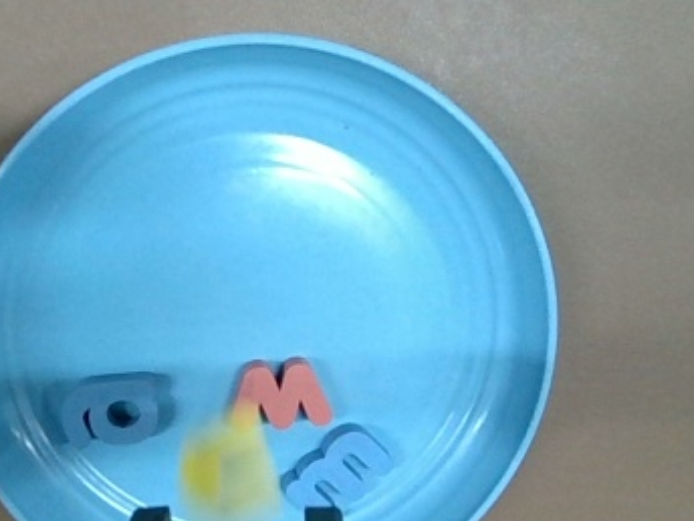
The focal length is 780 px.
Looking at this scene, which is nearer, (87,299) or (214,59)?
(214,59)

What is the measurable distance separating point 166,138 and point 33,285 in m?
0.065

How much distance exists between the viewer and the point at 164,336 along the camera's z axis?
265 mm

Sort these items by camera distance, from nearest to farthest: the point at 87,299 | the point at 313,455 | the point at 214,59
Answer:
1. the point at 214,59
2. the point at 87,299
3. the point at 313,455

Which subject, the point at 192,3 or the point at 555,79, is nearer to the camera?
the point at 192,3

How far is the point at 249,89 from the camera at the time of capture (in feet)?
0.815

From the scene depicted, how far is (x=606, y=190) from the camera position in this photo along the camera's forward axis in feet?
0.944

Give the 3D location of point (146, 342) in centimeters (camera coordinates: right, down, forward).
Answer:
(-6.9, 2.8, 26.5)

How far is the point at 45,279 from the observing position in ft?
0.824

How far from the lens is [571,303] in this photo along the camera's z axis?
294 mm

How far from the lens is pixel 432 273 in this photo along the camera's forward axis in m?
0.276

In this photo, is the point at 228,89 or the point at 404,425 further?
the point at 404,425

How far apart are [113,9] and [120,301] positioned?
97 mm

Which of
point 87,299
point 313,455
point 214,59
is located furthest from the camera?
point 313,455

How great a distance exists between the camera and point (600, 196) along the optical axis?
288 millimetres

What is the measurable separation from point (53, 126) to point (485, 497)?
18.9 cm

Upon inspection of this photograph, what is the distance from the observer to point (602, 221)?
0.290 meters

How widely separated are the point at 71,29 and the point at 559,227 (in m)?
0.182

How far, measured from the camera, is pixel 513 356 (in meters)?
0.277

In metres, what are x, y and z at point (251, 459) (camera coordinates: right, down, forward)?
(-0.035, 0.071, 0.278)

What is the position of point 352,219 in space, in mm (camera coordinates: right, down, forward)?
(1, -14, 269)

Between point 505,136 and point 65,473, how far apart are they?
0.192 m

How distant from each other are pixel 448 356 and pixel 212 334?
0.276 feet
